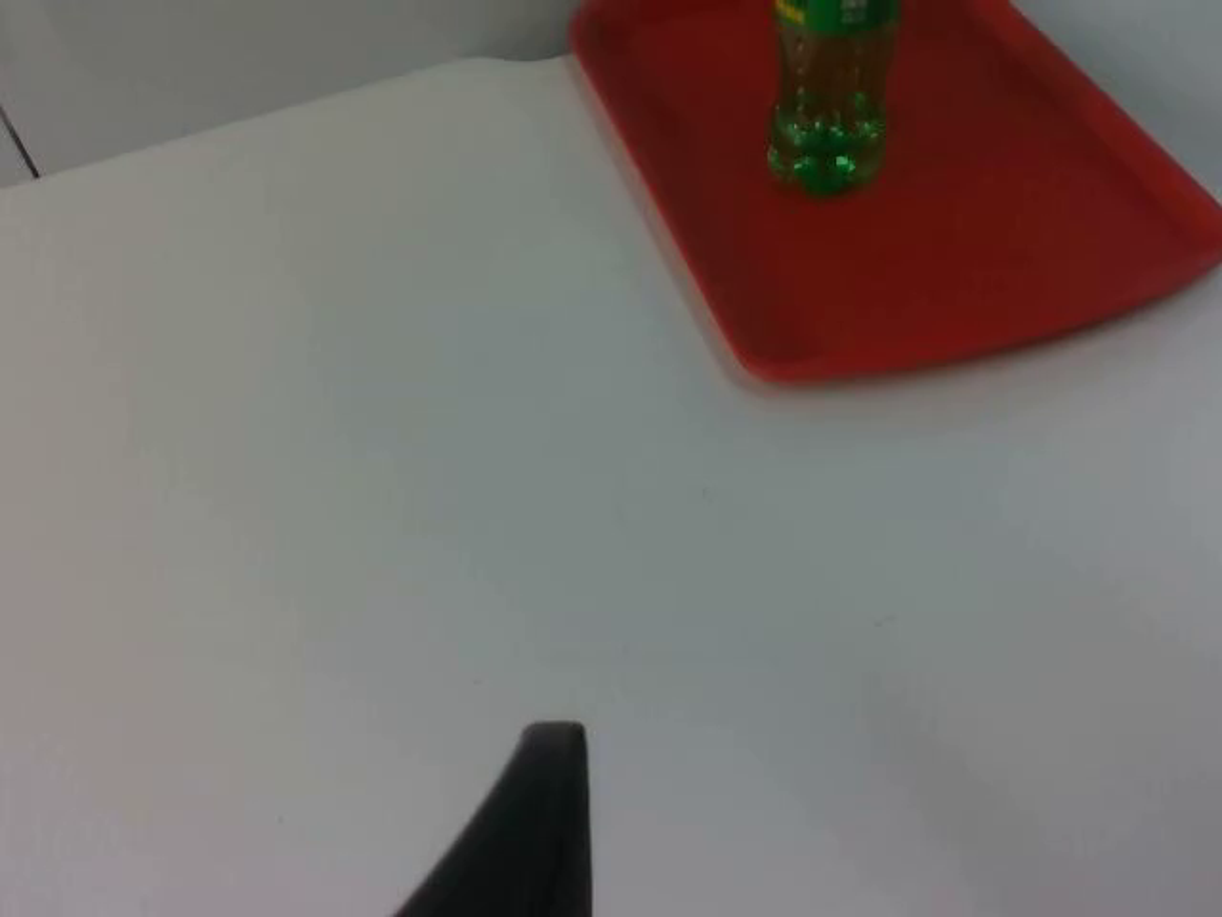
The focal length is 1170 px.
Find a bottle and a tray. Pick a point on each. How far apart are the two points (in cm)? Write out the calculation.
Bottle: pixel (837, 42), depth ≈ 55.6 cm
Tray: pixel (1024, 218), depth ≈ 60.2 cm
Offset in the image plane ≈ 12.7 cm
Depth offset = 60.2 - 55.6 = 4.6 cm
Total distance = √(offset in the image plane² + depth offset²) = √(12.7² + 4.6²) = 13.5 cm
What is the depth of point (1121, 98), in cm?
67.0
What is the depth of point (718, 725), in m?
0.435
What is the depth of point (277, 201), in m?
0.658
